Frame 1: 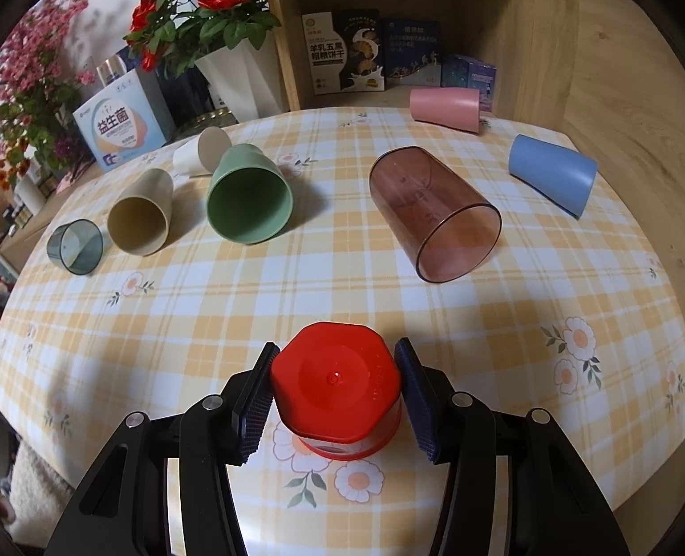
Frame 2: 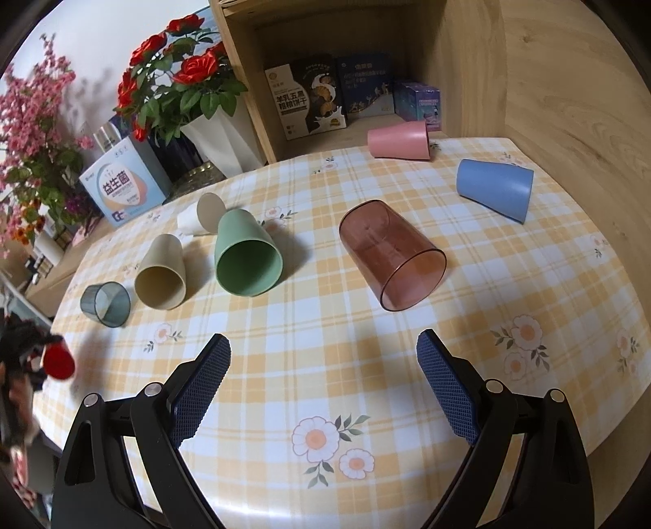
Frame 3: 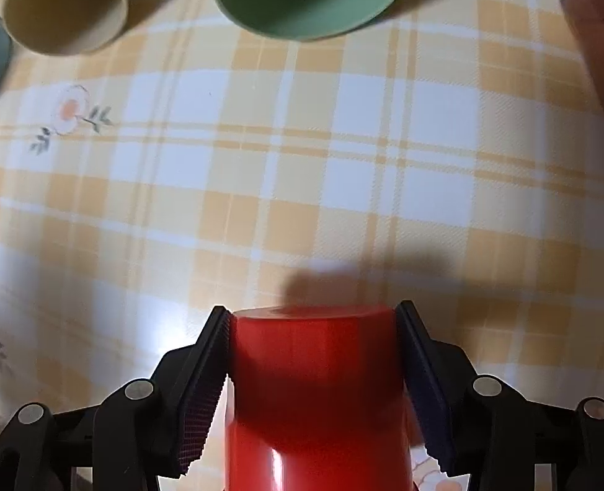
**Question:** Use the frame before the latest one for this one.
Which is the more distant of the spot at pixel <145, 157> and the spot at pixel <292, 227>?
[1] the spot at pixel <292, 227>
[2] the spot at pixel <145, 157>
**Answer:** [2] the spot at pixel <145, 157>

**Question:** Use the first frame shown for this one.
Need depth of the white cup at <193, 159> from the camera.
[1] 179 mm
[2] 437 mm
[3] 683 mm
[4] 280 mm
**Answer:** [4] 280 mm

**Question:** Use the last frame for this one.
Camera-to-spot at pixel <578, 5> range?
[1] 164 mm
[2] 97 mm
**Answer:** [2] 97 mm

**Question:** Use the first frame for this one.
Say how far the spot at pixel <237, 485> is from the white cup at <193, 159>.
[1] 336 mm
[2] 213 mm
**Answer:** [1] 336 mm

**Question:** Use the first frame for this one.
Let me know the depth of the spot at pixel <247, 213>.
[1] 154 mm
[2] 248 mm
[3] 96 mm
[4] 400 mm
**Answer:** [2] 248 mm

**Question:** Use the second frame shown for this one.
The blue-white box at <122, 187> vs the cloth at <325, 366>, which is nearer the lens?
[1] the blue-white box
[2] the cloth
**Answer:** [2] the cloth

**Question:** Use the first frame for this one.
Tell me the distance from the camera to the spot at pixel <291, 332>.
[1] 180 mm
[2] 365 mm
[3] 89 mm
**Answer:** [1] 180 mm

